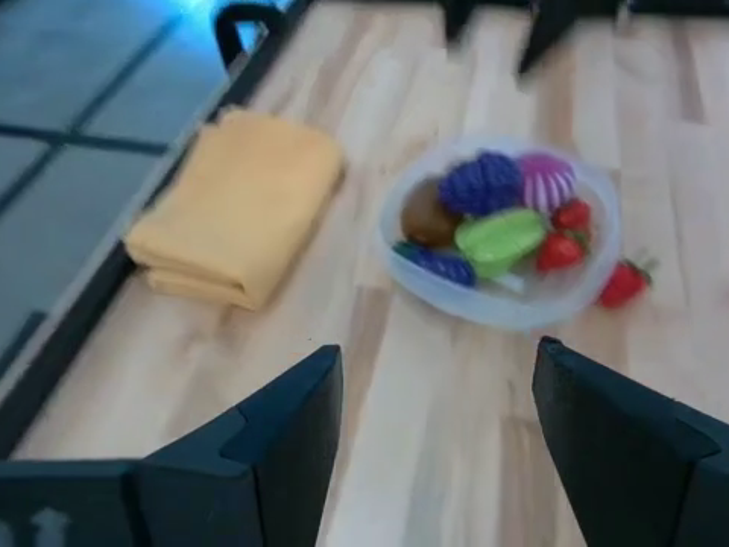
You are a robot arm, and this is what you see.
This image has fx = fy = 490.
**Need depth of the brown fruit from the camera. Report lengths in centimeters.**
The brown fruit has a depth from the camera of 37.6 cm.

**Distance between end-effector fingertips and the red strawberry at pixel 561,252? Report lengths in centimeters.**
Straight-line range from the fingertips to the red strawberry at pixel 561,252: 28.9 cm.

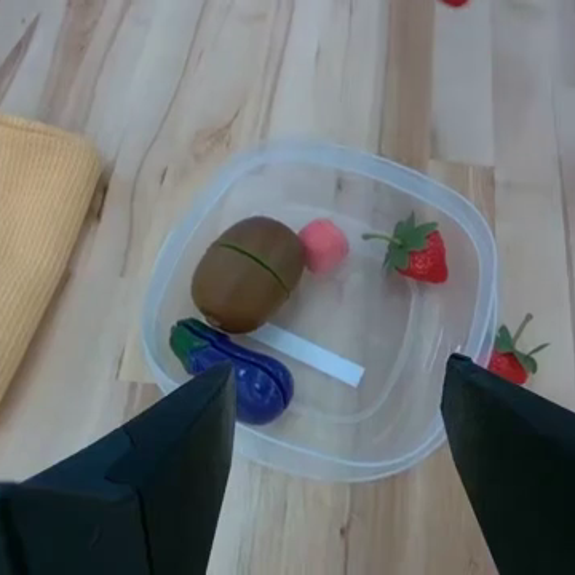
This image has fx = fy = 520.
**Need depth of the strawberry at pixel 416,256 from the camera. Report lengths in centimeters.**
The strawberry at pixel 416,256 has a depth from the camera of 28.7 cm.

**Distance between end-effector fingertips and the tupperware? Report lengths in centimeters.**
Straight-line range from the fingertips to the tupperware: 17.8 cm.

